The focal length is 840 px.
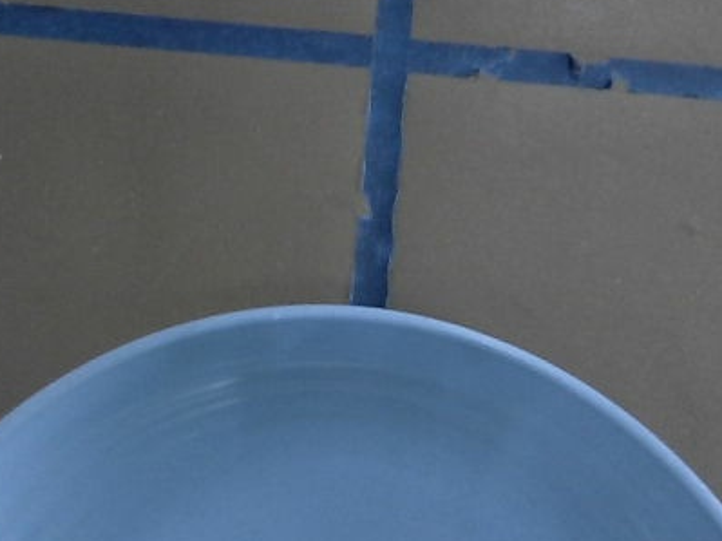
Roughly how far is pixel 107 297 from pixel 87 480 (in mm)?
45

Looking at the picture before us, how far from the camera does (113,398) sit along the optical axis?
0.592ft

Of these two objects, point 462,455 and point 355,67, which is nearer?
point 462,455

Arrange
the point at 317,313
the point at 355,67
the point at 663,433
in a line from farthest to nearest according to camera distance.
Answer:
1. the point at 355,67
2. the point at 663,433
3. the point at 317,313

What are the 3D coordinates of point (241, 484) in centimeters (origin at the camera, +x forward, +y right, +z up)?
(19.2, -2.8, -5.0)

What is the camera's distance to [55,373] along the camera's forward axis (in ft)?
0.653

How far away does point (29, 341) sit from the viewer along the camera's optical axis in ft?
0.658

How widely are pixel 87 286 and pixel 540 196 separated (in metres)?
0.116

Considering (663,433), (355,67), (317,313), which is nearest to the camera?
(317,313)

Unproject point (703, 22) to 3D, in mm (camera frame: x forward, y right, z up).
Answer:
(231, 92, 67)

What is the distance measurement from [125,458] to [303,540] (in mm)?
45

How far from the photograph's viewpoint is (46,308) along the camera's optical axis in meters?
0.203

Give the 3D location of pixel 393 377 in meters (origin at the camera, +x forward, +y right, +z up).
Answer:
(0.192, 0.007, -0.024)

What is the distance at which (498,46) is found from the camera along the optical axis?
0.227 metres

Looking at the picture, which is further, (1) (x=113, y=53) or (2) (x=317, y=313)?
(1) (x=113, y=53)

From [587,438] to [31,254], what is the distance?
5.51 inches

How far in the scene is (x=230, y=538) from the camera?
0.621 ft

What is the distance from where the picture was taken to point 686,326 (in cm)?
20.9

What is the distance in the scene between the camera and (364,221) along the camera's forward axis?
213 millimetres

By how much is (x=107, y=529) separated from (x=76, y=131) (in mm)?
101

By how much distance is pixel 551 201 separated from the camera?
0.708 feet

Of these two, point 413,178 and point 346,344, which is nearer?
point 346,344

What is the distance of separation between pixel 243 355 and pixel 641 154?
0.378 ft
